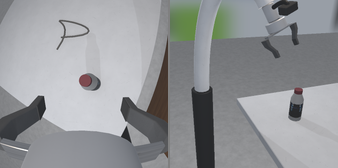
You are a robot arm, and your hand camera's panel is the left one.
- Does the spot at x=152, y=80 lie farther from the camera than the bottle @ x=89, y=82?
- yep
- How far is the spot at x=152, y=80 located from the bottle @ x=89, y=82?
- around 1.166 meters
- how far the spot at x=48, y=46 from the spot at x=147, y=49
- around 0.390 meters
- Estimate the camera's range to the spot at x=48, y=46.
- around 0.454 meters
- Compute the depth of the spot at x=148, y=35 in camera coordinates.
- around 0.346 meters
